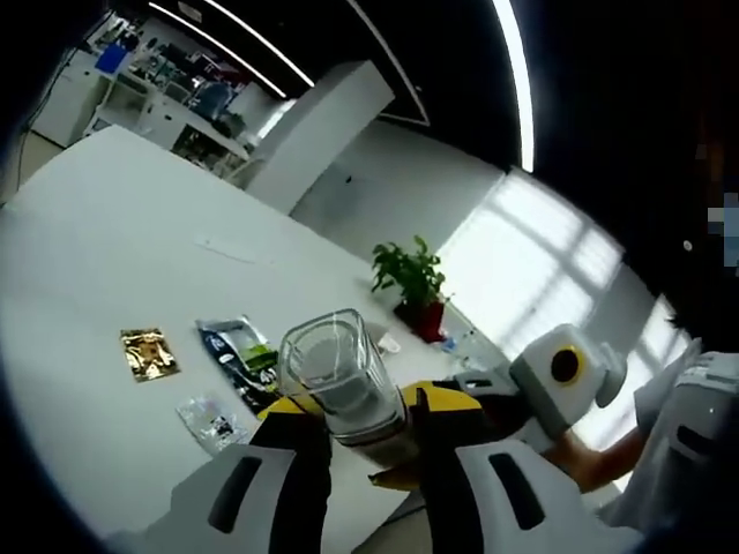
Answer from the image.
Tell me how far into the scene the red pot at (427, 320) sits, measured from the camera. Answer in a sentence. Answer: The camera's distance to the red pot at (427, 320) comes out to 3.7 ft.
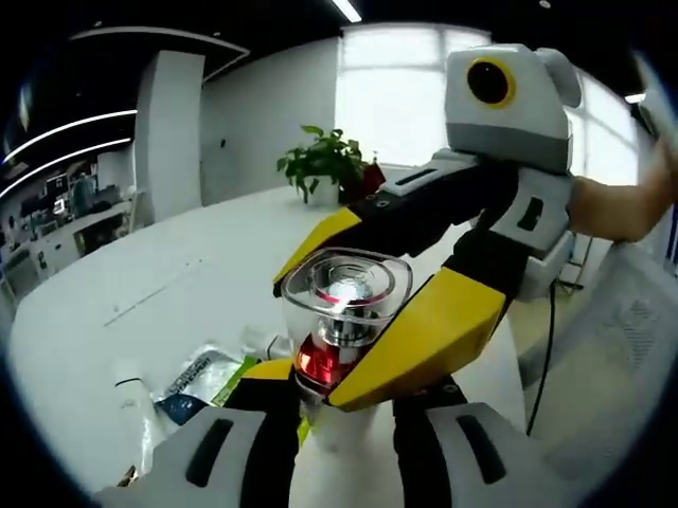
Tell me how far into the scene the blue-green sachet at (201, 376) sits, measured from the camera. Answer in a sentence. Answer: The camera's distance to the blue-green sachet at (201, 376) comes out to 0.6 ft.
